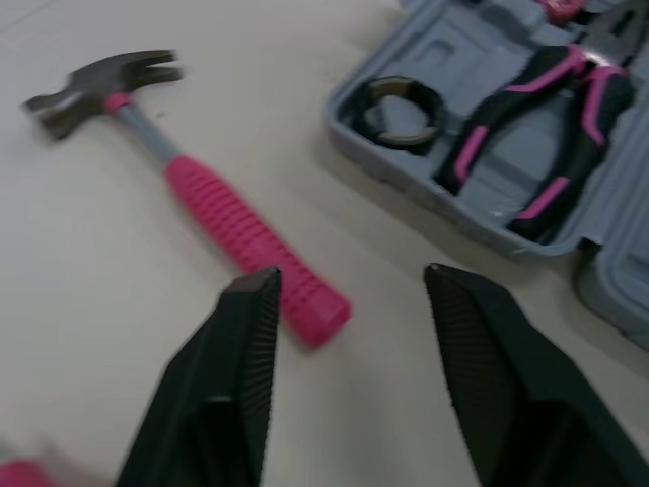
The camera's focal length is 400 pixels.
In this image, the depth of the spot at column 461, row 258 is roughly 17.0 cm.
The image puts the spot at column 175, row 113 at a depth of 21.0 cm.
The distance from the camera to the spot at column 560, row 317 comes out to 15.8 cm.
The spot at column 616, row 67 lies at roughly 19.0 cm from the camera.
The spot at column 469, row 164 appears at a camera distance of 16.9 cm.
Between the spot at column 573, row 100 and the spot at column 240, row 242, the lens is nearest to the spot at column 240, row 242.
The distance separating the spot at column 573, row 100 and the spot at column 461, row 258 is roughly 10.2 cm.
